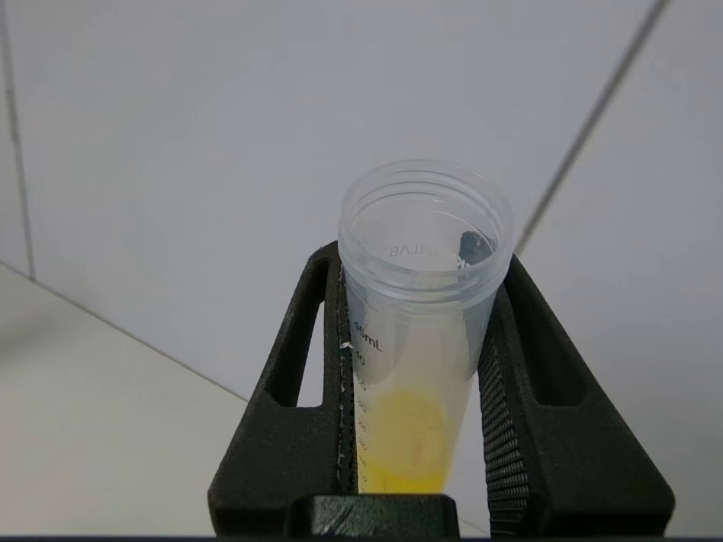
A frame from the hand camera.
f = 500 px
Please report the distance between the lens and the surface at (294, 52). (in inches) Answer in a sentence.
The z-distance from the camera to the surface at (294, 52) is 11.4 in.
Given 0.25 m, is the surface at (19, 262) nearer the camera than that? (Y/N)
N.
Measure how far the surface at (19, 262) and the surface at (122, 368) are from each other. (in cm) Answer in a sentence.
The direct distance between the surface at (19, 262) and the surface at (122, 368) works out to 16.2 cm.
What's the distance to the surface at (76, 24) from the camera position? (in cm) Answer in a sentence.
From where the picture was taken, the surface at (76, 24) is about 33.4 cm away.
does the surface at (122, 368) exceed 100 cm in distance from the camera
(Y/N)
N.
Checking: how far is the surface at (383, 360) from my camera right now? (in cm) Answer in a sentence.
In camera coordinates, the surface at (383, 360) has a depth of 10.7 cm.
